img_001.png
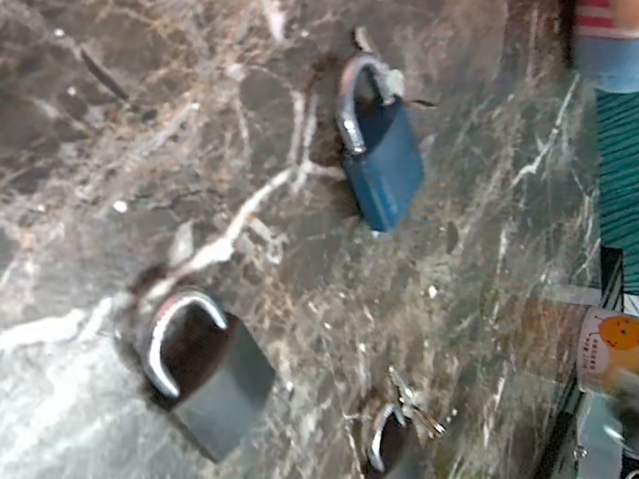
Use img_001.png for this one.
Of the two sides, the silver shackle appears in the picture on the left.
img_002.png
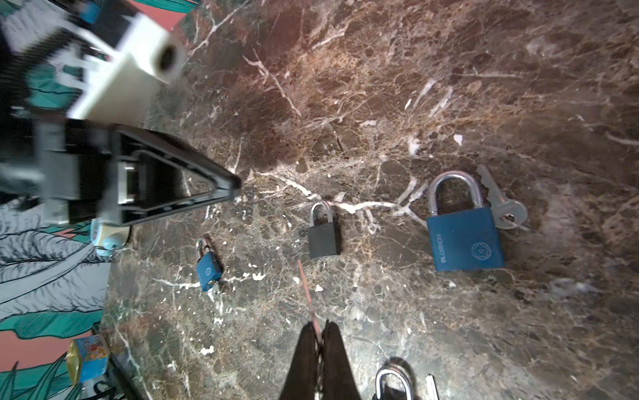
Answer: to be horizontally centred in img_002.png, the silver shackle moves left.
